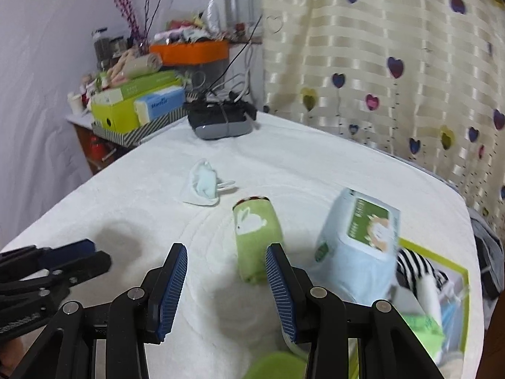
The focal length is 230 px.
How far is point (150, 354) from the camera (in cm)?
17.9
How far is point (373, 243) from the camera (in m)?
0.187
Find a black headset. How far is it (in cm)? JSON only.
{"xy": [218, 122], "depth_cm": 47.1}
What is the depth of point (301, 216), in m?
0.313
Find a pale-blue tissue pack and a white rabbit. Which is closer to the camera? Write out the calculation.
Pale-blue tissue pack: pixel (358, 240), depth ≈ 19.1 cm
White rabbit: pixel (249, 222), depth ≈ 27.4 cm
Depths: 19.1 < 27.4
Closer to the camera: pale-blue tissue pack
